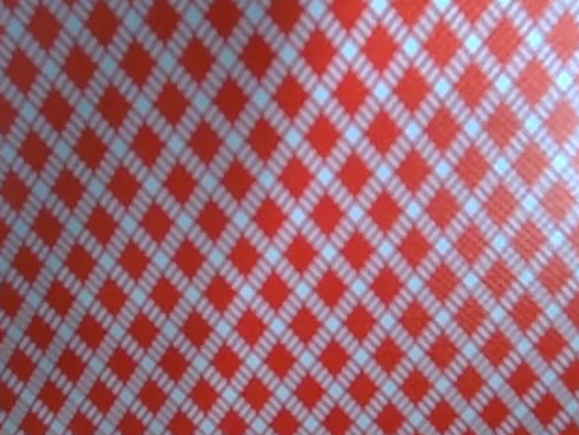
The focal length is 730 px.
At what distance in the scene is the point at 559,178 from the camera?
5.3cm

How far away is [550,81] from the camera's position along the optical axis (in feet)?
0.166

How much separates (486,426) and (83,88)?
0.041 meters

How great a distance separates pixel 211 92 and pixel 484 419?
0.034 meters

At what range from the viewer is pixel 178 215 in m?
0.054

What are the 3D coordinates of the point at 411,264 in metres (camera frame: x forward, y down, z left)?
(0.055, 0.003, -0.009)

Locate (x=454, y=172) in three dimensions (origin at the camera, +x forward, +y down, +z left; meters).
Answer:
(0.053, -0.003, -0.012)

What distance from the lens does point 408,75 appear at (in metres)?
0.050

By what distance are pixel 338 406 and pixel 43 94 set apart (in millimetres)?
33

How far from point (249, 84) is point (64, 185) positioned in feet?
0.051

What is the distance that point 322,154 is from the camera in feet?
0.172

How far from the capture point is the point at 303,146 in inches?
2.06

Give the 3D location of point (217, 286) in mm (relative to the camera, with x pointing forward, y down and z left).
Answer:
(56, 5, 5)

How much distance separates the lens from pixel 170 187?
53mm

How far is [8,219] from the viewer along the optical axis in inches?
2.13

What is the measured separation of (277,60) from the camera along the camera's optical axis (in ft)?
0.164
